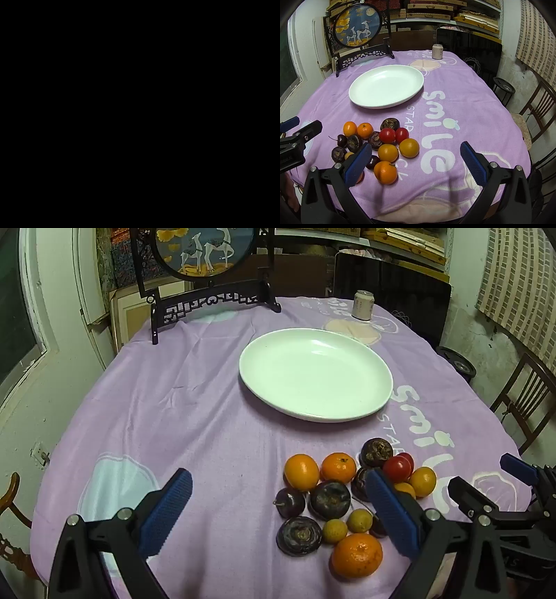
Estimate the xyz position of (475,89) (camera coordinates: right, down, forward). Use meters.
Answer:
(0.217, -0.087, 0.339)

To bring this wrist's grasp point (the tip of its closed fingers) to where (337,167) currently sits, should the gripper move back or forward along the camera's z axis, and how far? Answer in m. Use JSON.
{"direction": "back", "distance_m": 0.074}

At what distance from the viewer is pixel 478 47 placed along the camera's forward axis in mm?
979

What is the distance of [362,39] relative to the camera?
1.528ft

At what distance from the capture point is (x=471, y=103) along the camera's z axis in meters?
0.289

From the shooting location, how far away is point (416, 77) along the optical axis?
0.360m

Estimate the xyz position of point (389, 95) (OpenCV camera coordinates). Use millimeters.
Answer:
(-82, -51, 313)

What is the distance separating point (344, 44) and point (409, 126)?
62.7 centimetres

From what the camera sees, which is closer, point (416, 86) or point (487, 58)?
point (416, 86)

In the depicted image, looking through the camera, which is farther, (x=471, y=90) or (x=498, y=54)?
(x=498, y=54)

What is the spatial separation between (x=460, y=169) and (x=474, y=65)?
1.413 metres

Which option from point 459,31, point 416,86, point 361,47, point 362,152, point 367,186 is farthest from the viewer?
point 459,31

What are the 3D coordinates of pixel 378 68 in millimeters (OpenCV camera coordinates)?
(-161, -188, 401)

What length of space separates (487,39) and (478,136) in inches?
55.98

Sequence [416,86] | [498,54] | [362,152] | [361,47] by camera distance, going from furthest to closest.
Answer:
[498,54] > [361,47] > [416,86] > [362,152]

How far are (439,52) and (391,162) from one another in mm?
588

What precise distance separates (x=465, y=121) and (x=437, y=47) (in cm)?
47.7

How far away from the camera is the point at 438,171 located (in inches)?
6.59

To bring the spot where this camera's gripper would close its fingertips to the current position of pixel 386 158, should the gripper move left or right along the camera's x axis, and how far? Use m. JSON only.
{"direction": "left", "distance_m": 0.053}

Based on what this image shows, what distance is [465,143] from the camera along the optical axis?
0.096 metres

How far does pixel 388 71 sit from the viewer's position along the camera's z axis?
1.345 ft

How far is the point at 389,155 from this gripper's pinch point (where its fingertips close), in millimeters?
72

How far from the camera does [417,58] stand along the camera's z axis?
57.1 cm

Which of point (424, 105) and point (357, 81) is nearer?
point (424, 105)

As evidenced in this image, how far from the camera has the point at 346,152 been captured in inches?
6.95

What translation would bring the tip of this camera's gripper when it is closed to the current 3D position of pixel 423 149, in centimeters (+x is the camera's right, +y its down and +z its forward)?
(1.3, 3.7, 7.3)

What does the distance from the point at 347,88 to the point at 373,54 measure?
14.11 inches
